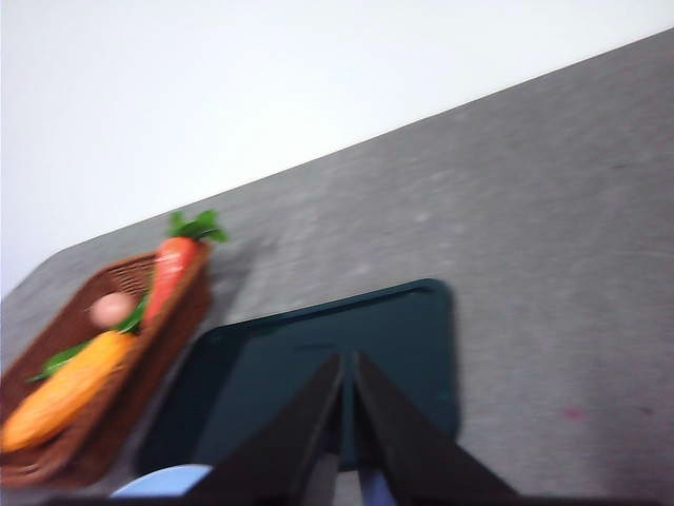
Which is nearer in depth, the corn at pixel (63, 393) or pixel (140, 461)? Pixel (140, 461).
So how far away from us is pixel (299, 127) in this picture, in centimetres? 76.0 cm.
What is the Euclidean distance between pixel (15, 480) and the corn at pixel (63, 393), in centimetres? 10.9 cm.
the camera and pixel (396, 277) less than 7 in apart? No.
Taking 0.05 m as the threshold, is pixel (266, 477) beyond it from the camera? Yes.
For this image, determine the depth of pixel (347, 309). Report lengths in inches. 16.7 in.
